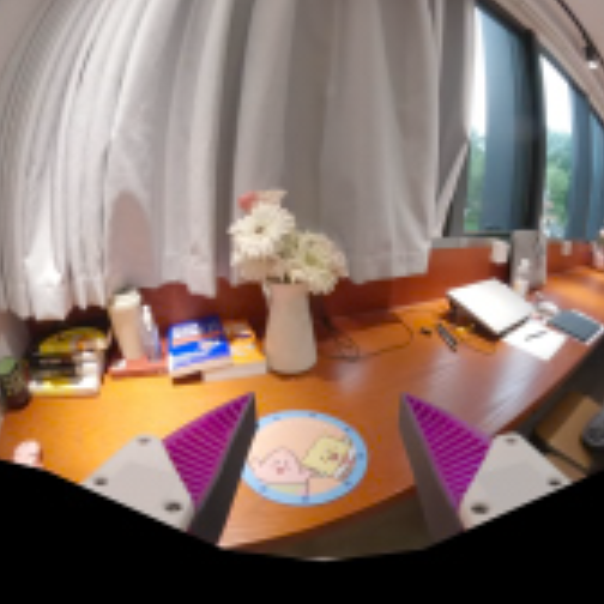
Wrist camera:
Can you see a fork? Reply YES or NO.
NO
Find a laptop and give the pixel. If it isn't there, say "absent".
column 497, row 307
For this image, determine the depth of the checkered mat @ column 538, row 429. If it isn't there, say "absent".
absent
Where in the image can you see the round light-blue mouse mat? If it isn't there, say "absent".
column 307, row 458
